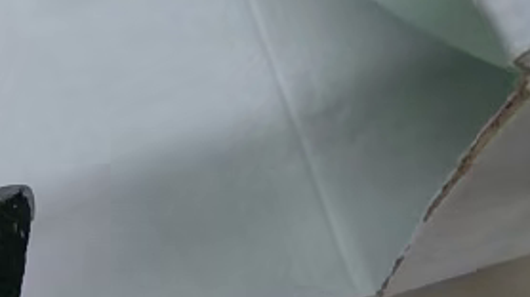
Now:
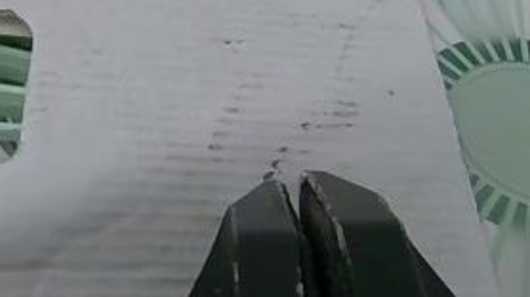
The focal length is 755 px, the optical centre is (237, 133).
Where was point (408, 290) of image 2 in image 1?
on the gripper
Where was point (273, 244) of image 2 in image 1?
on the gripper
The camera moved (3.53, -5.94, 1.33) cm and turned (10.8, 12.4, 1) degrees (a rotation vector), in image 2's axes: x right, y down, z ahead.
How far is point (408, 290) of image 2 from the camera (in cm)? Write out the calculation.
In image 1: it moves with the camera, so can't triangulate
Depth: about 6.7 cm
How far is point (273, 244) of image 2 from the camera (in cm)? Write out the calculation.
In image 1: it moves with the camera, so can't triangulate
Depth: about 7.4 cm
